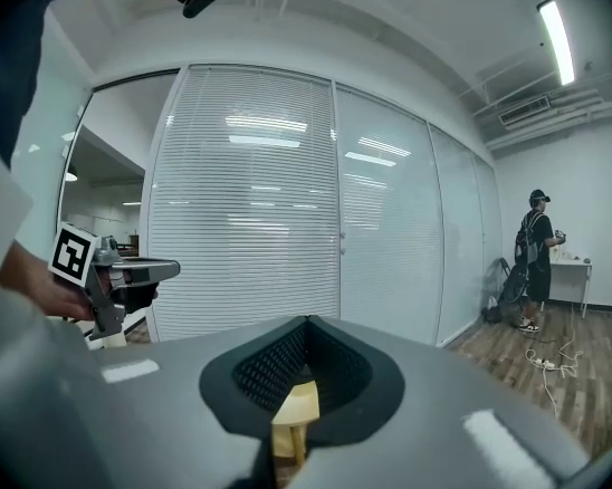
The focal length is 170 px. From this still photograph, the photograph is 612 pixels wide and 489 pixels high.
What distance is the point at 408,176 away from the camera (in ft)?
3.911

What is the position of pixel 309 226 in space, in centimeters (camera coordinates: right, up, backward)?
(2.3, 10.7, -97.8)

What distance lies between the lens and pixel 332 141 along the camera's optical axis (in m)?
1.018

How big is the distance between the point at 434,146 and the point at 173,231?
2.312 m

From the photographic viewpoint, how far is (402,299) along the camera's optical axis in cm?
116.3

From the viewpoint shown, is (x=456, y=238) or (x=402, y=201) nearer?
(x=402, y=201)

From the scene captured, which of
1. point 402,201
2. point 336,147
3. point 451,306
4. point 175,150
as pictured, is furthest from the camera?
point 451,306

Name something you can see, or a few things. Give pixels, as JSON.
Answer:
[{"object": "table", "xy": [297, 403]}]

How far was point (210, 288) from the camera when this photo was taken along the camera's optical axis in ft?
2.691

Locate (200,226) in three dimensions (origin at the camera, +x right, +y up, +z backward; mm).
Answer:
(-562, 93, -812)

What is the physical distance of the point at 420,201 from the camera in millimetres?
1226

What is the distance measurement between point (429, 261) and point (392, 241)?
18.78 inches

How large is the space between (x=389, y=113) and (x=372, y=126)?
12.80 inches

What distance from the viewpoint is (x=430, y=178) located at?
4.193 feet

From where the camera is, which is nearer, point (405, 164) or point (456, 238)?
point (405, 164)

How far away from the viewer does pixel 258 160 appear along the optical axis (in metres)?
0.900

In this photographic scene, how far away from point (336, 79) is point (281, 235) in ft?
4.309

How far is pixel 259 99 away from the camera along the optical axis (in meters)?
0.894
